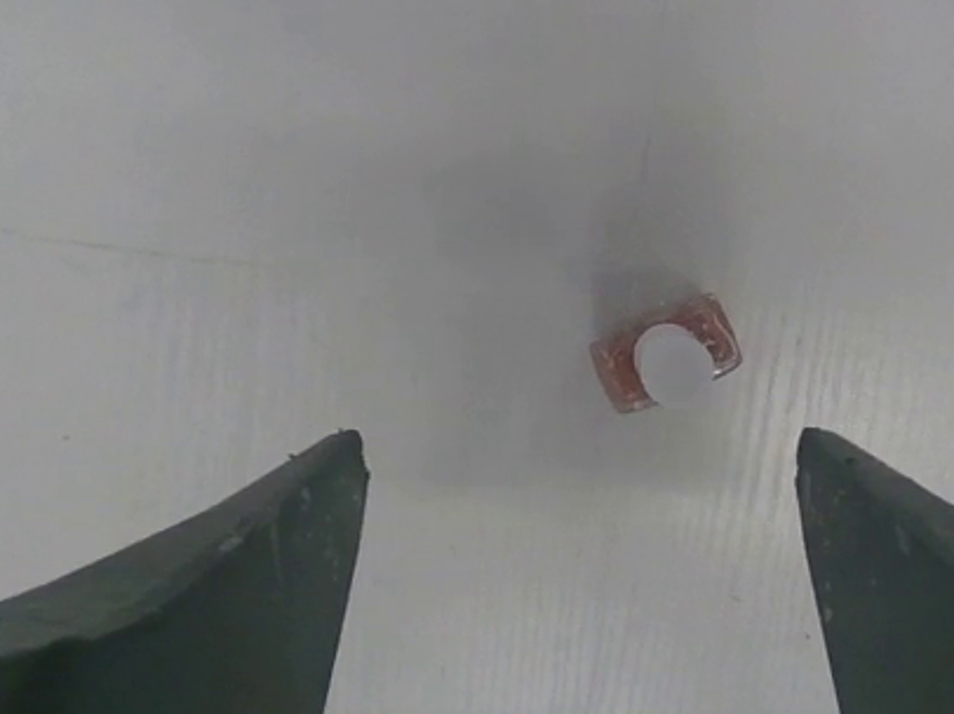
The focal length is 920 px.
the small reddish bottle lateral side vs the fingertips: Right
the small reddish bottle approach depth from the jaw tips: 0.043 meters
